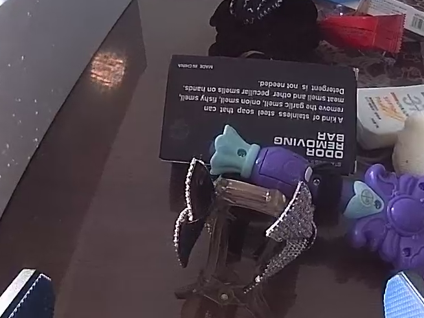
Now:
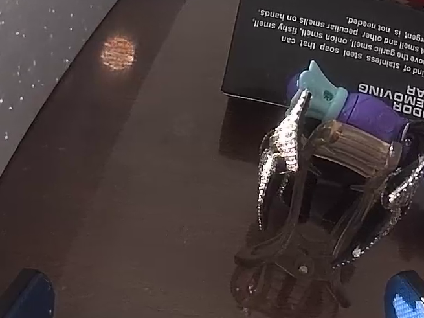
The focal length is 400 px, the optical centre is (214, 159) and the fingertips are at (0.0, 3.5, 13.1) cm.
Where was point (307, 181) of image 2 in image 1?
[227, 225]
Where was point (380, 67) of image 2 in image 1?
[292, 120]
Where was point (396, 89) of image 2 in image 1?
[308, 137]
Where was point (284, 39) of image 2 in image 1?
[206, 108]
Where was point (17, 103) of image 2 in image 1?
out of view
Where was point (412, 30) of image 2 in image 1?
[318, 82]
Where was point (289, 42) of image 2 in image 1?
[210, 110]
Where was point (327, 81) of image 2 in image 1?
[241, 140]
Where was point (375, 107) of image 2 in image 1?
[282, 157]
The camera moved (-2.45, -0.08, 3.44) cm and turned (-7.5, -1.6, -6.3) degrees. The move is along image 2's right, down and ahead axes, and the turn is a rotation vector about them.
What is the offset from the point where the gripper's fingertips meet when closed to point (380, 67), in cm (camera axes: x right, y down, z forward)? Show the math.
Match in image 1: (292, 120)
Lens distortion: too large to triangulate
Depth ≈ 16.1 cm
Right of the camera ≈ 7.3 cm
Down from the camera ≈ -4.0 cm
From the fingertips = (right, down, depth) - fingertips = (7.3, -4.0, 16.1) - (0.0, 3.5, 13.1) = (7.3, -7.5, 3.0) cm
Would the fingertips close on that exact spot? no
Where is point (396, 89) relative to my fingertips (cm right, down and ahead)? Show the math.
Match in image 1: (308, 137)
Lens distortion: too large to triangulate
Depth ≈ 16.1 cm
Right of the camera ≈ 8.0 cm
Down from the camera ≈ -3.1 cm
From the fingertips = (right, down, depth) - fingertips = (8.0, -3.1, 16.1) - (0.0, 3.5, 13.1) = (8.0, -6.6, 3.0) cm
Would the fingertips close on that exact spot? no
